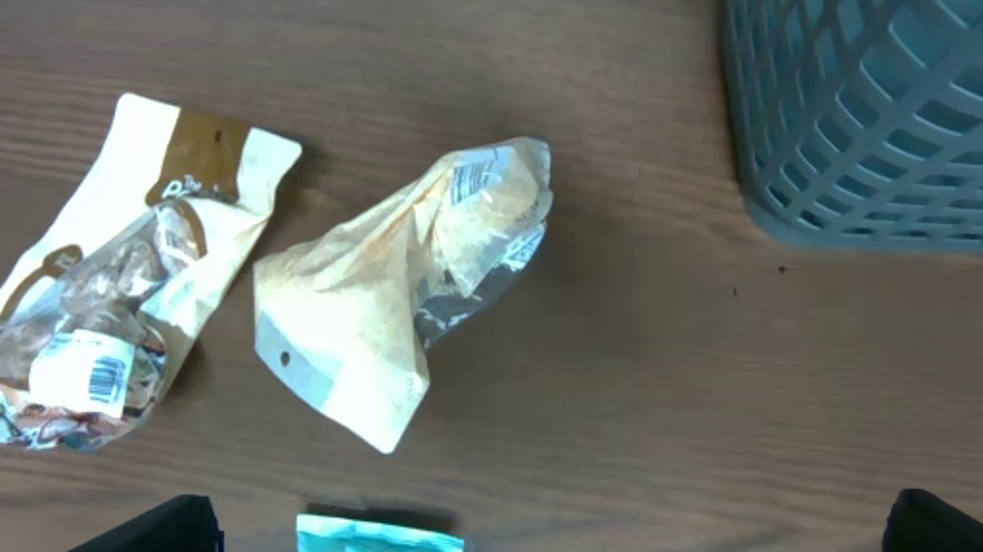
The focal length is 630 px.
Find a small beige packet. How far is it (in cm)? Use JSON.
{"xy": [363, 294], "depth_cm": 31.5}
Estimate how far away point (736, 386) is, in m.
0.38
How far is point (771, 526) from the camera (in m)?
0.35
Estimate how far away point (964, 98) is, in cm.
23.8
